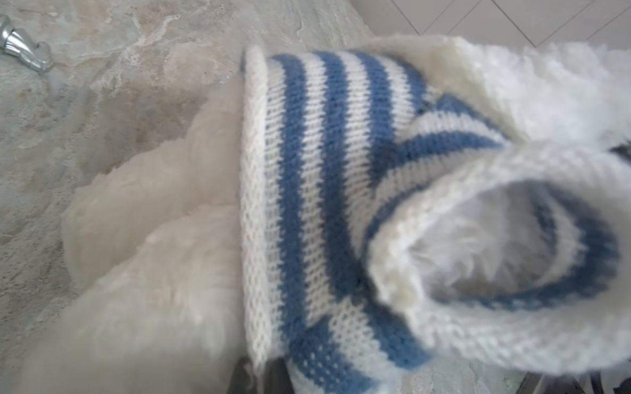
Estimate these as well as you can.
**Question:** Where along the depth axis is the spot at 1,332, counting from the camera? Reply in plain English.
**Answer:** Estimated at 7.7 inches.

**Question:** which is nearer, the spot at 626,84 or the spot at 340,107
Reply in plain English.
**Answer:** Pretty sure it's the spot at 340,107.

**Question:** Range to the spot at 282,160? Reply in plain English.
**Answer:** Approximately 3.7 inches.

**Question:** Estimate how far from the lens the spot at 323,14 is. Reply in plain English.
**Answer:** 26.1 inches.

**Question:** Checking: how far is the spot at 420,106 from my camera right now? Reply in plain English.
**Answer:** Looks like 4.2 inches.

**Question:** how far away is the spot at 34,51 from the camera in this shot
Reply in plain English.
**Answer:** Depth: 10.6 inches.

